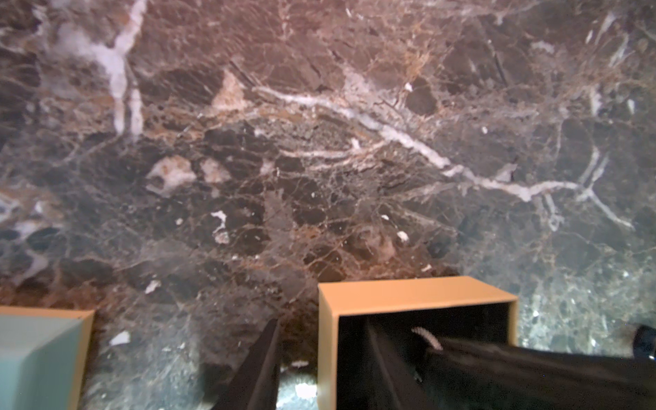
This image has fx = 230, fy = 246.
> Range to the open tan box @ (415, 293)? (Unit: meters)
roughly 0.096 m
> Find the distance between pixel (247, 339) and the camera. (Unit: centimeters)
roughly 9.6 cm
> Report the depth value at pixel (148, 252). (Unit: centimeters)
roughly 8.6 cm
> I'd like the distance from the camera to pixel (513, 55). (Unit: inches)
roughly 4.9 in
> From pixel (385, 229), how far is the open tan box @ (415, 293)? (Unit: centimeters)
roughly 2.8 cm
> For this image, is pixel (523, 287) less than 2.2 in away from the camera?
nope
